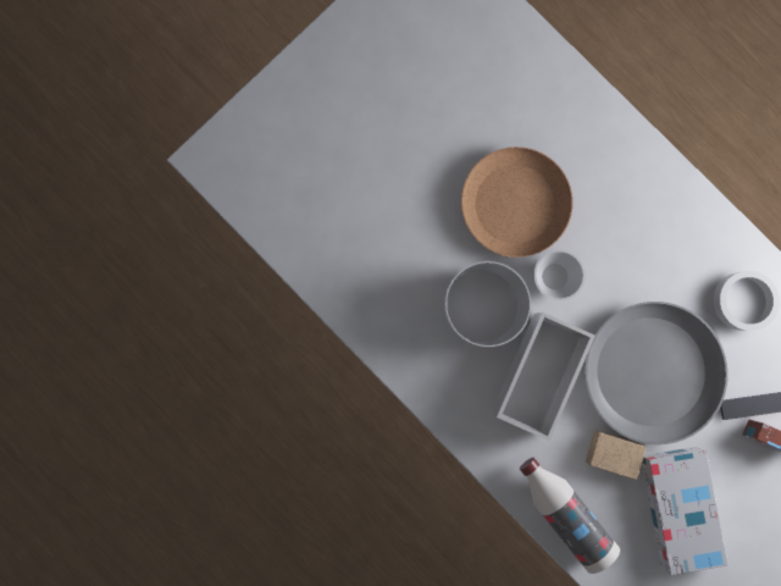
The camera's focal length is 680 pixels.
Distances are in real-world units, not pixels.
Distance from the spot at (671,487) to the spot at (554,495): 0.19 m
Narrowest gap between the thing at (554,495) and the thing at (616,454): 0.05 m
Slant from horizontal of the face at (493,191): 0 deg
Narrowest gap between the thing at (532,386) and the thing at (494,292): 0.02 m
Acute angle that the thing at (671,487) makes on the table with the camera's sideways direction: 81 deg
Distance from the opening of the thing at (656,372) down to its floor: 0.02 m
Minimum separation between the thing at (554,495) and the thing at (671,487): 0.07 m
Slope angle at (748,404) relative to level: 1 deg
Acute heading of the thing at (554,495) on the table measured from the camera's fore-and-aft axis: 38 deg
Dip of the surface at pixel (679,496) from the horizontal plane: 0 deg
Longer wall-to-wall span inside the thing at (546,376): 0.16 m
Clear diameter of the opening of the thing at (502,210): 0.18 m
